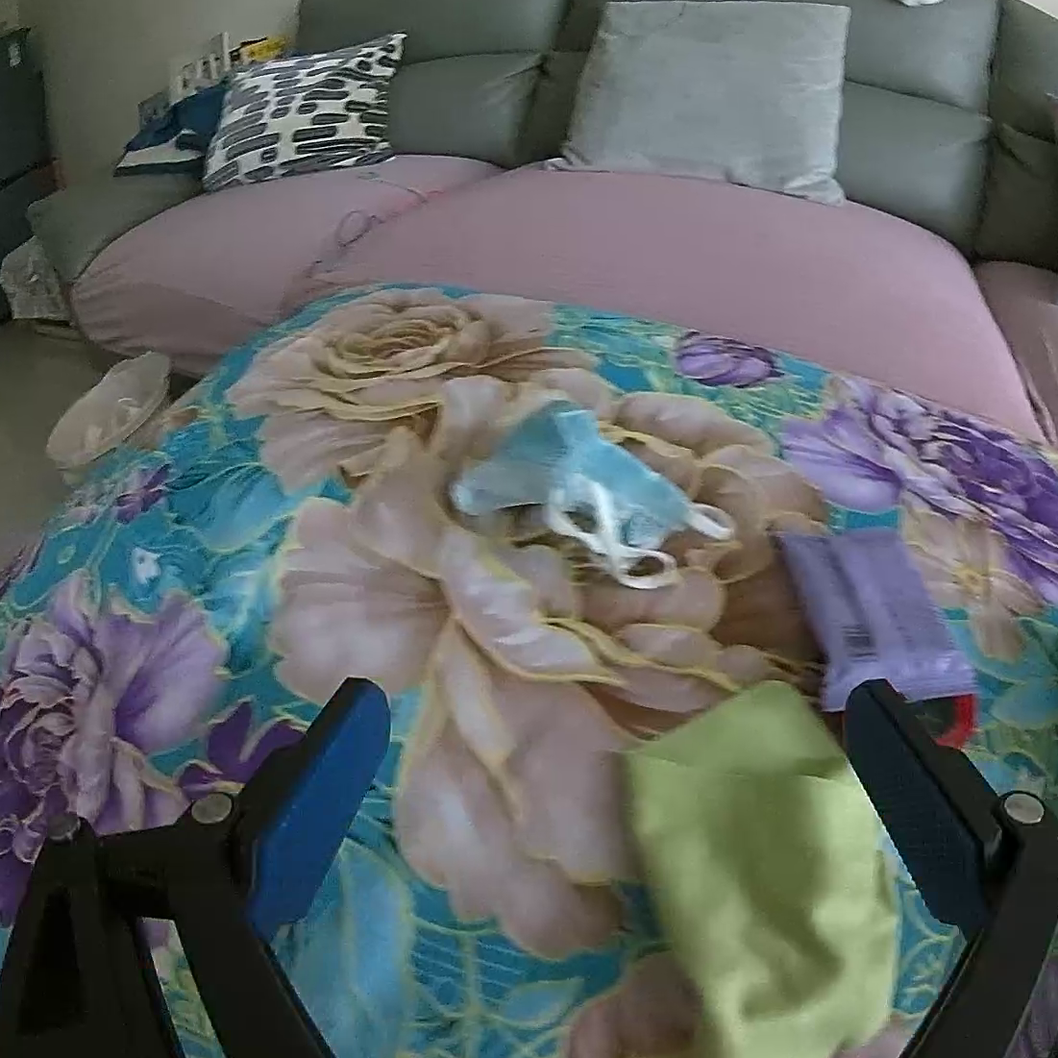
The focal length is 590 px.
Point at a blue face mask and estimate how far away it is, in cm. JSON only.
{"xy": [577, 477], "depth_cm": 22.0}
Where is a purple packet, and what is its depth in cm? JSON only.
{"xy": [875, 622], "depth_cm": 20.5}
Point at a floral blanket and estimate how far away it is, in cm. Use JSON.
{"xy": [442, 629], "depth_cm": 22.6}
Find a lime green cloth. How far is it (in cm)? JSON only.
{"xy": [758, 871], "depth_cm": 16.0}
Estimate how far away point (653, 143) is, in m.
0.674
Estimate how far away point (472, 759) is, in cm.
19.5
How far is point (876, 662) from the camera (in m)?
0.191
